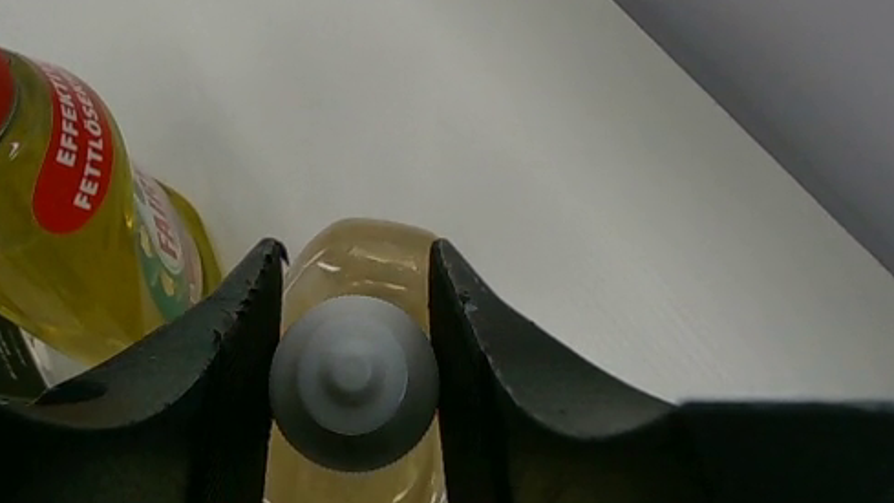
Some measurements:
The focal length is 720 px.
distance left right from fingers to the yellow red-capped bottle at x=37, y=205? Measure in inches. left by 2.7
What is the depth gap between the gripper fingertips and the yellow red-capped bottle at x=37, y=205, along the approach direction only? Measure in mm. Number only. 10
